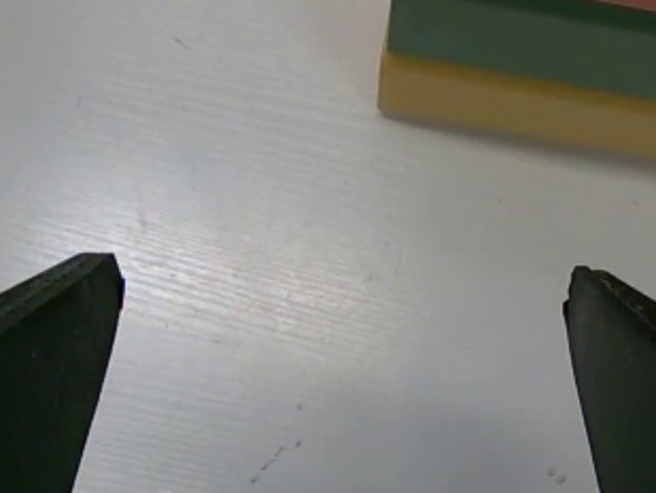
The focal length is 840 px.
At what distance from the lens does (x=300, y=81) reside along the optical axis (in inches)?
15.65

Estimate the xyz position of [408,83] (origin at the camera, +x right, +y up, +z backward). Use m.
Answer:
(0.033, 0.067, -0.339)

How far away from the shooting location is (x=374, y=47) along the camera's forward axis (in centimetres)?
39.9

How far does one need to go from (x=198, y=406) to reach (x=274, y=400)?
34mm

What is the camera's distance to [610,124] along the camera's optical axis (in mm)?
337

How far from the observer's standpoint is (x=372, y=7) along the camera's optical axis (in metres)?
0.402

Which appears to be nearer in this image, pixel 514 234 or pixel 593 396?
pixel 593 396

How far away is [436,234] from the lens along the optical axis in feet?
1.267

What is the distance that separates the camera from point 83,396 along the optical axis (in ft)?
0.457

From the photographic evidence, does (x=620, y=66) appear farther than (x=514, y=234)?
No

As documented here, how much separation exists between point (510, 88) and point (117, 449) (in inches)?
9.01

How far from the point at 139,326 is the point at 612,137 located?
226 millimetres

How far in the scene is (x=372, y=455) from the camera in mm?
374

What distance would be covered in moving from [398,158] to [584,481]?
168mm

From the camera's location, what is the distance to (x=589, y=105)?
12.68 inches

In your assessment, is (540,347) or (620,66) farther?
(540,347)

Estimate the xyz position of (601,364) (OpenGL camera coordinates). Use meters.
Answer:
(0.042, -0.018, -0.127)

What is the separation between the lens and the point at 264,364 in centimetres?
38.0

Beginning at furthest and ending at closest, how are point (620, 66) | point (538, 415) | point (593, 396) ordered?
point (538, 415), point (620, 66), point (593, 396)

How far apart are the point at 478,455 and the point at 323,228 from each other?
123mm

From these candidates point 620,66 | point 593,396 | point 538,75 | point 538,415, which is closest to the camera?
point 593,396

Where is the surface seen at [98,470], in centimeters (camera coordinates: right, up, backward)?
(-9.9, -9.7, -37.5)

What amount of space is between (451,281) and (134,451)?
159mm
